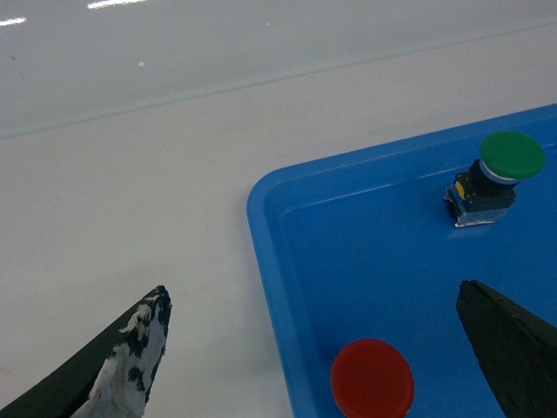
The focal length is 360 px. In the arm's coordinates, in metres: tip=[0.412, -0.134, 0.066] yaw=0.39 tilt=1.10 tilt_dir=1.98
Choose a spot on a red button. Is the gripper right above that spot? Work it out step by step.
Red button: pixel (372, 380)
Going straight down, the gripper lands at: (316, 377)
Gap right in the image: about 0.025 m
Gap up in the image: about -0.010 m
Image right, in the arm's axes = (cos(yaw), sin(yaw)) = (cos(0.39), sin(0.39)) = (0.925, 0.380)
Image up, in the arm's axes = (-sin(yaw), cos(yaw)) = (-0.380, 0.925)
Move = gap right * image right + gap up * image up = 0.025 * (0.925, 0.380) + (-0.010) * (-0.380, 0.925) = (0.027, 0.000) m
New position = tip + move = (0.412, -0.134) + (0.027, 0.000) = (0.439, -0.134) m
Distance to move = sqrt(0.027^2 + 0.000^2) = 0.027 m
Lined up (within 0.02 m)? 0.027 >= 0.02, so no
